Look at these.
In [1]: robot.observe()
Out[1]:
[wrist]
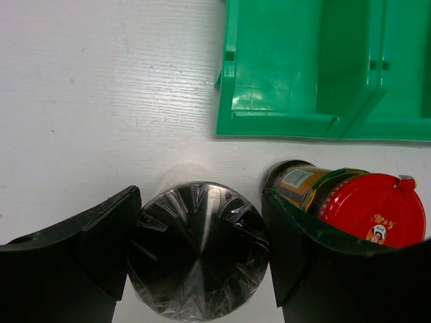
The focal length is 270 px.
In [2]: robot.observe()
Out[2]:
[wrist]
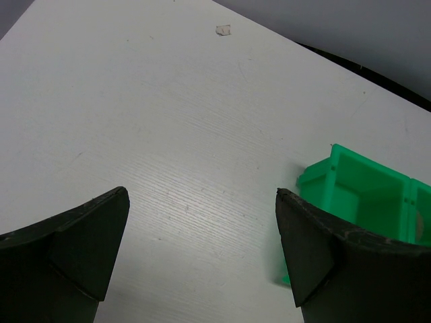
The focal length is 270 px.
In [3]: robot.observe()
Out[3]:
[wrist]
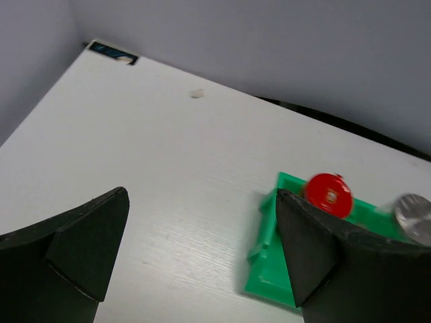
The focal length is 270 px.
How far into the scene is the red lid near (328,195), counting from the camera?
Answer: About 34.8 cm.
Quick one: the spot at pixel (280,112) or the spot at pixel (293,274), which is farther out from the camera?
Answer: The spot at pixel (280,112).
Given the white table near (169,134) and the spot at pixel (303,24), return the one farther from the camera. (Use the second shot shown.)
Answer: The spot at pixel (303,24).
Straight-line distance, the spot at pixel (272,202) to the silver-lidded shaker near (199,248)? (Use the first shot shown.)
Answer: About 4.2 cm.
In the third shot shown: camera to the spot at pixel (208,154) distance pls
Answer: About 50.7 cm.
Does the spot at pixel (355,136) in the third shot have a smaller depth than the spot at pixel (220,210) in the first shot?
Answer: No.
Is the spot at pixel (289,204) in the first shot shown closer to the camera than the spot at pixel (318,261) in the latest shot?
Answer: No.
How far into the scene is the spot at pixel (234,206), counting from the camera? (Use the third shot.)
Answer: About 46.6 cm.
